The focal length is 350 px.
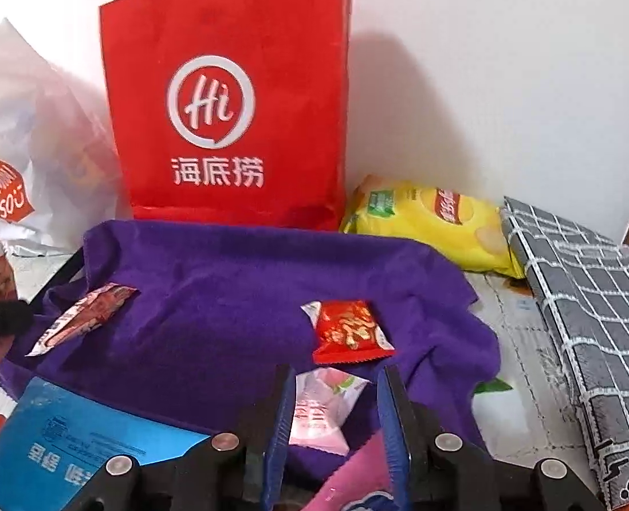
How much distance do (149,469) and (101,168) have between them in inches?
14.80

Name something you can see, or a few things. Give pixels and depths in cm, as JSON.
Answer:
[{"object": "long striped packet", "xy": [83, 317], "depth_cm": 23.7}, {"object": "blue tissue pack", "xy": [71, 451], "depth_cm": 11.6}, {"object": "towel", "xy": [226, 308], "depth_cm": 28.2}, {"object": "pink peach packet", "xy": [321, 411], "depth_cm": 17.0}, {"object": "grey checked pouch", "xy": [627, 354], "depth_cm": 20.2}]

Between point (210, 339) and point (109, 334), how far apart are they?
9.2cm

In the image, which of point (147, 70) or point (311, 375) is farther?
point (147, 70)

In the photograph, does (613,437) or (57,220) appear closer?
(613,437)

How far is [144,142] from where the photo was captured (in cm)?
30.2

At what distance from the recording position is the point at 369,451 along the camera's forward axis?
135 millimetres

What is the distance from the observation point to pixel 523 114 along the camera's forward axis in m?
0.34

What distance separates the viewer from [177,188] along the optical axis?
32.4cm

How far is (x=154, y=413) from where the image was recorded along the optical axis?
0.20 meters

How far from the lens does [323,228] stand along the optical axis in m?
0.32

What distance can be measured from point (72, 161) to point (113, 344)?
0.695ft

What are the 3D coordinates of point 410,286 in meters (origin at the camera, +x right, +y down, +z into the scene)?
(0.071, 0.023, 0.253)

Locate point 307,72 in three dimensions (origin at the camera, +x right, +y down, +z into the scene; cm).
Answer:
(-0.7, -14.0, 24.4)

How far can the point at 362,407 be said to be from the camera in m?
0.20

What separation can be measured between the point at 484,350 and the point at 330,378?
0.10 meters

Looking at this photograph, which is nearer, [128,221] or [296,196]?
[296,196]

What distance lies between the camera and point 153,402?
20.5 cm
